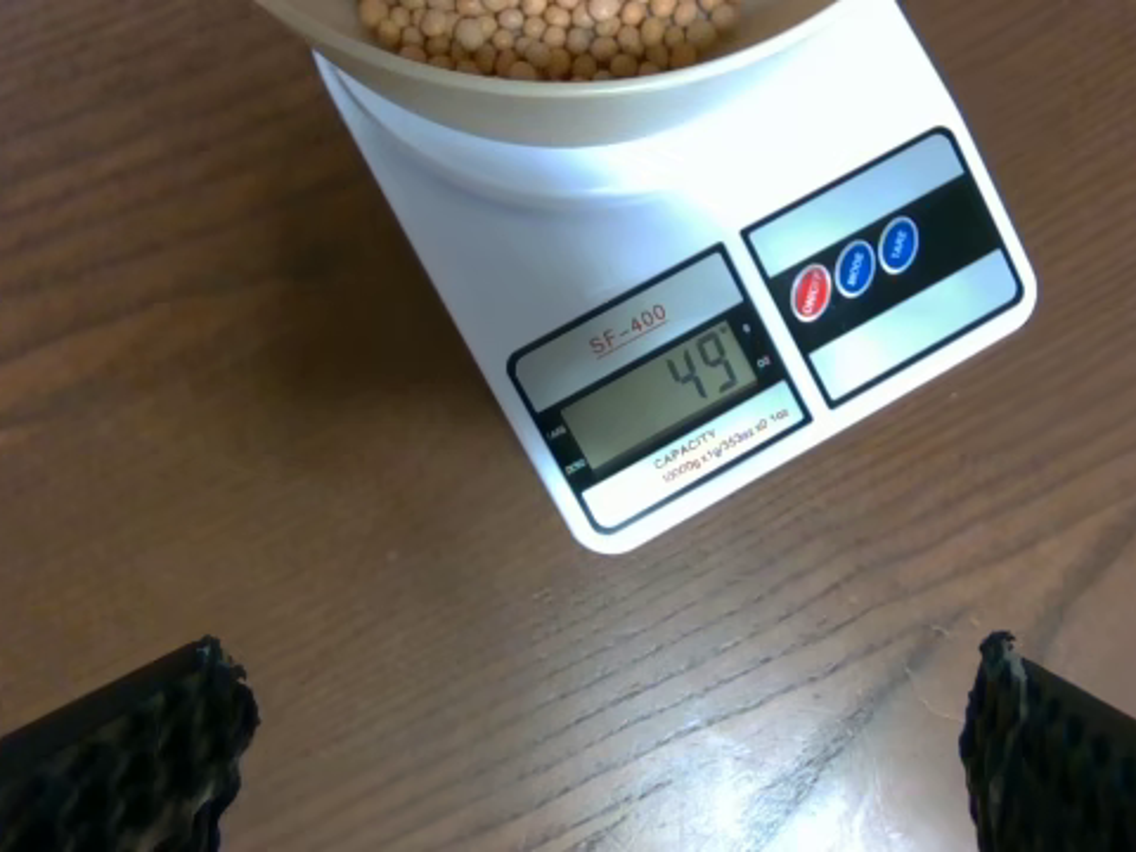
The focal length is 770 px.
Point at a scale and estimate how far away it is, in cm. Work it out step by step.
Pixel: (715, 280)
Endpoints: (453, 316), (927, 57)
Apparent size = √((927 - 453)² + (316 - 57)²) = 540 px
Physical size ≈ 15.3 cm
Distance = focal length × physical size / apparent size = 770 × 15.3 / 540 = 21.8 cm
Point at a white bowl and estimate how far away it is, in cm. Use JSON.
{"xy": [531, 114], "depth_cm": 13.9}
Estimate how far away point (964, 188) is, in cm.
21.8
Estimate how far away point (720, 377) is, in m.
0.214
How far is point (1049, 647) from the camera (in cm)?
22.5
